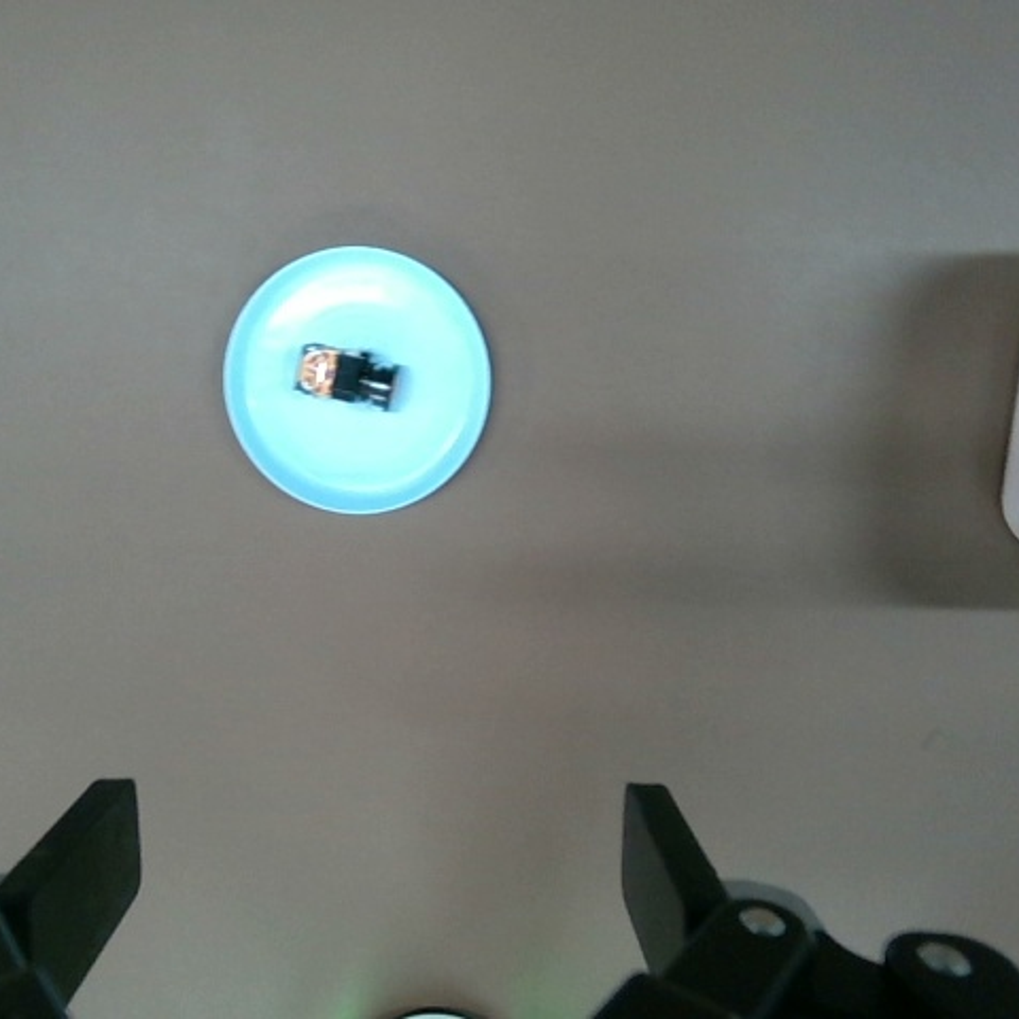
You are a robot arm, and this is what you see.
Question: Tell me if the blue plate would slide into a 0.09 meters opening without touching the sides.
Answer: no

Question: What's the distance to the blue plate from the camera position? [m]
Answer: 0.598 meters

